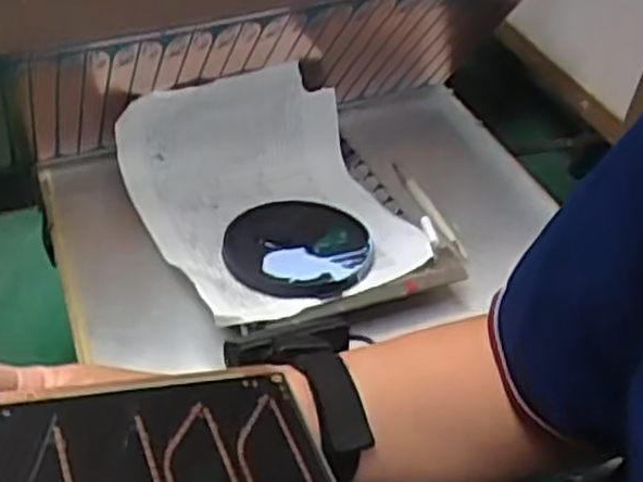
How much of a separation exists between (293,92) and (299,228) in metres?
0.13

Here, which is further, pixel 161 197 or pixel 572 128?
pixel 572 128

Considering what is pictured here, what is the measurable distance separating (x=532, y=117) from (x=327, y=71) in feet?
2.38

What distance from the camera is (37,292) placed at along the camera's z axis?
140.7 centimetres

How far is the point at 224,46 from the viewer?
62.1 cm

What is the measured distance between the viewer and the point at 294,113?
0.74m

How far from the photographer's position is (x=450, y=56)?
0.81m

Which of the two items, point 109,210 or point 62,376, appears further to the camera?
point 109,210

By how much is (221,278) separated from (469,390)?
27.2 centimetres

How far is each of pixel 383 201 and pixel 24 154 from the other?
0.33 meters

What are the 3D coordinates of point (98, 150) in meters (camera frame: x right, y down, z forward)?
(-0.212, -0.086, 0.764)

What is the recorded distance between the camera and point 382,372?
1.421 ft

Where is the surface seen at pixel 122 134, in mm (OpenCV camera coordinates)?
(-170, -91, 685)

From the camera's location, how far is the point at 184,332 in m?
0.65

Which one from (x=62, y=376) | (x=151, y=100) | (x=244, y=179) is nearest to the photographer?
(x=62, y=376)

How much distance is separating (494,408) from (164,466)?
175 millimetres

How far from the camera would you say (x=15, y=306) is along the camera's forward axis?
139.1 cm

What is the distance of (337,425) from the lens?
409 mm

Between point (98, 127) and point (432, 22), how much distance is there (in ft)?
1.03

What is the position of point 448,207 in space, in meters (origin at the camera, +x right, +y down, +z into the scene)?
(0.123, -0.032, 0.799)

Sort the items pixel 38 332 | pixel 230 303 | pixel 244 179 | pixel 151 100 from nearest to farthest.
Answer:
pixel 230 303 → pixel 151 100 → pixel 244 179 → pixel 38 332

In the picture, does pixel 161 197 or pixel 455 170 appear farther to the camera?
pixel 455 170

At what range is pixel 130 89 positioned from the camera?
656 millimetres
